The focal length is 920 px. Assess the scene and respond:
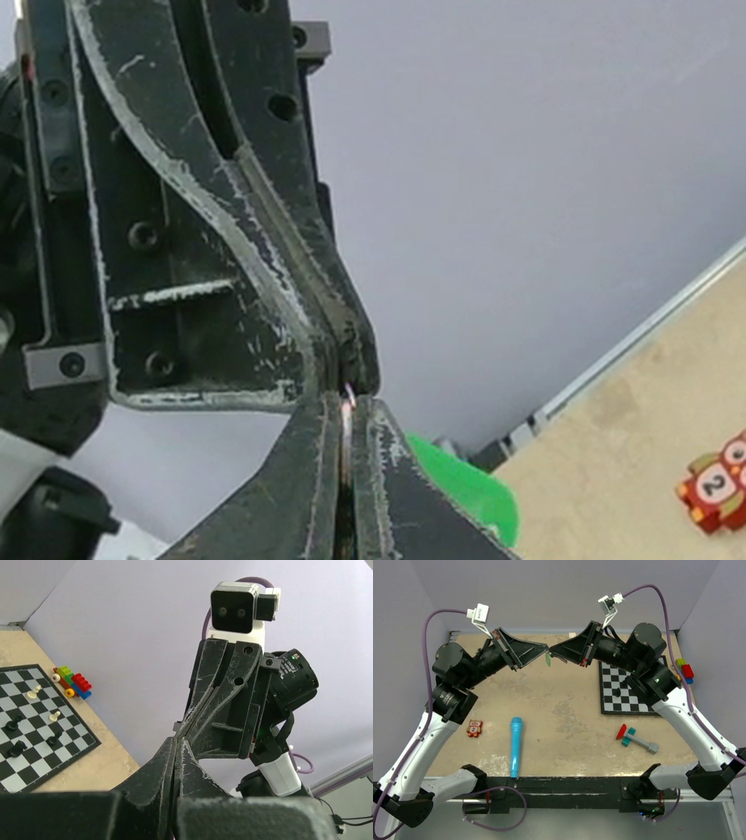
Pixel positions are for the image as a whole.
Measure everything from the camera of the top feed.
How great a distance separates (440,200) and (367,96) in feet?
0.36

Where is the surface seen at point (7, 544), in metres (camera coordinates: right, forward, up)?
(-0.208, 0.514, -0.150)

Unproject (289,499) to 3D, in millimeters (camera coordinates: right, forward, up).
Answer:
(-9, 98, -24)

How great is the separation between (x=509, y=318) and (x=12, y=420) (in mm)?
556

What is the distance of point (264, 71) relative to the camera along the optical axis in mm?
211

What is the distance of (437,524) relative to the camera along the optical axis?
0.09m

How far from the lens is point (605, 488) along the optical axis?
2.411ft

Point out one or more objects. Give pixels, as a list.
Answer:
- keyring [348,419]

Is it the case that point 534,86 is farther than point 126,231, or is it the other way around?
point 534,86

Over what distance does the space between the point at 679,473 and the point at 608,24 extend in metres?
0.35

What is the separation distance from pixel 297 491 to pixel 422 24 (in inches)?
25.18

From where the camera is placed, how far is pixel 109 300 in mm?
203

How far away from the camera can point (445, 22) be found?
70.3 cm

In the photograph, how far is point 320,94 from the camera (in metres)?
0.72

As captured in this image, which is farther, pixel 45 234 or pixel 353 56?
pixel 353 56

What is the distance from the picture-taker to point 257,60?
0.21 m

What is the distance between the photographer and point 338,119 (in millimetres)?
728
